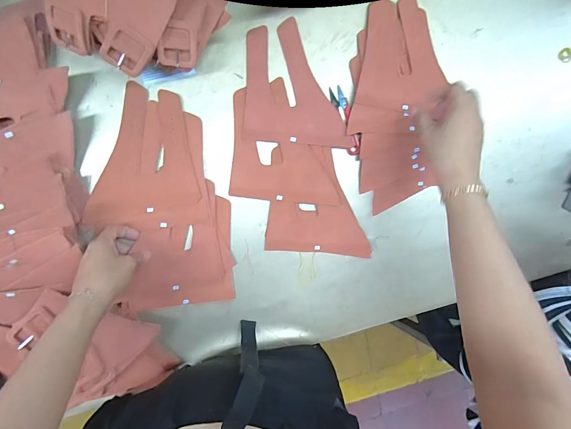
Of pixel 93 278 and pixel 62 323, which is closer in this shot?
pixel 62 323

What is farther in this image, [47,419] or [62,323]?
[62,323]

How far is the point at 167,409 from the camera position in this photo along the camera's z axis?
1.159 ft

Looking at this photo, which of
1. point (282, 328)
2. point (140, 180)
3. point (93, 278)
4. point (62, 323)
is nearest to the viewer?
point (62, 323)

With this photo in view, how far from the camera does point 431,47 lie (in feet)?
1.58

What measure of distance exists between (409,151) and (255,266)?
28.4cm

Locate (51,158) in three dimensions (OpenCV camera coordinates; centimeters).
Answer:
(-29.6, -7.0, 41.7)

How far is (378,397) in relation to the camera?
1.32 m

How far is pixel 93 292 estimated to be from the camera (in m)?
0.35

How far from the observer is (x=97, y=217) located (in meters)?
0.45

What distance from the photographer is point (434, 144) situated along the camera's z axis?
381mm

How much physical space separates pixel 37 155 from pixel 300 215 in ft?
1.15

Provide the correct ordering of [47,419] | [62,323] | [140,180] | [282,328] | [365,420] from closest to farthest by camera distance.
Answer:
1. [47,419]
2. [62,323]
3. [140,180]
4. [282,328]
5. [365,420]

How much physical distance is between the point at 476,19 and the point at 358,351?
117.7cm

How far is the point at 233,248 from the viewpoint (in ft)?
1.60

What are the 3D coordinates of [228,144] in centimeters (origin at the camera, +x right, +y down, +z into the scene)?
(-8.2, -10.1, 47.3)

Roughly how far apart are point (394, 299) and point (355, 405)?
0.98 meters

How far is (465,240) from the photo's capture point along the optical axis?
343mm

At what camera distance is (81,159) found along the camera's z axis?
44.5cm

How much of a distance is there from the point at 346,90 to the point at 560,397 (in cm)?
41.4

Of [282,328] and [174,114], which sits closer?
[174,114]

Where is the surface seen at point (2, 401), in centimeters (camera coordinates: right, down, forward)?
(-23.3, 15.4, 27.1)

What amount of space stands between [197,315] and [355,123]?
36.6 centimetres
